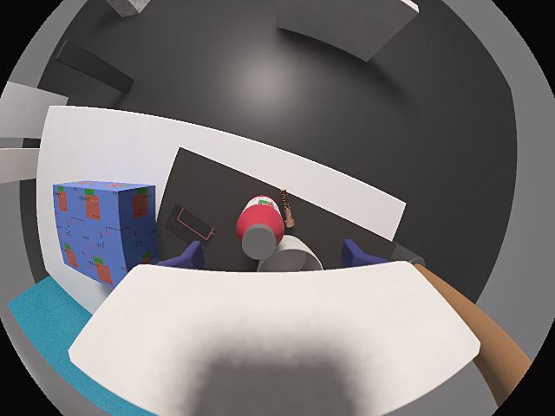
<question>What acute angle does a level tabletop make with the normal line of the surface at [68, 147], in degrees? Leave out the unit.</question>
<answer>90</answer>
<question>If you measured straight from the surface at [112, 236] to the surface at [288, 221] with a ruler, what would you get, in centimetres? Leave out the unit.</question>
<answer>27</answer>
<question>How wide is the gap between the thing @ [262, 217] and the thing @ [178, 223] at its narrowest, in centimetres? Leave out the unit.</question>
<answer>6</answer>
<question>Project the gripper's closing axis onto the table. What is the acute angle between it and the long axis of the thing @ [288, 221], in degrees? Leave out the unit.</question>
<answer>79</answer>
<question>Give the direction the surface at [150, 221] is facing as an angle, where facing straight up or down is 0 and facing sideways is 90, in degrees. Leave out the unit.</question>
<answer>90</answer>
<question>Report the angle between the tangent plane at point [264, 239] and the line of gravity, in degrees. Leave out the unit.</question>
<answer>90</answer>
